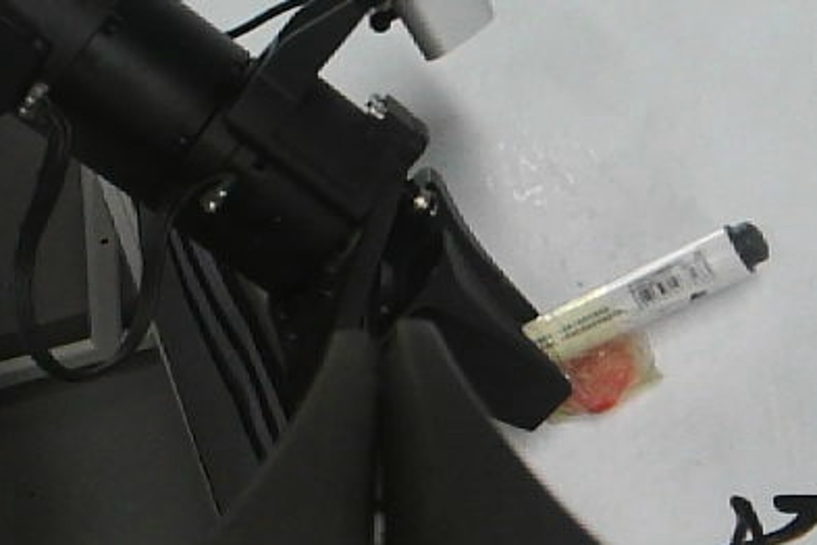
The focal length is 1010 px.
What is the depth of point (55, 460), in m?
1.282
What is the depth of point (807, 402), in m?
0.293
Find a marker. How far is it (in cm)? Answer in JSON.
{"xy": [724, 258], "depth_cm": 31.2}
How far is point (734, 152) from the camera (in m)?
0.334
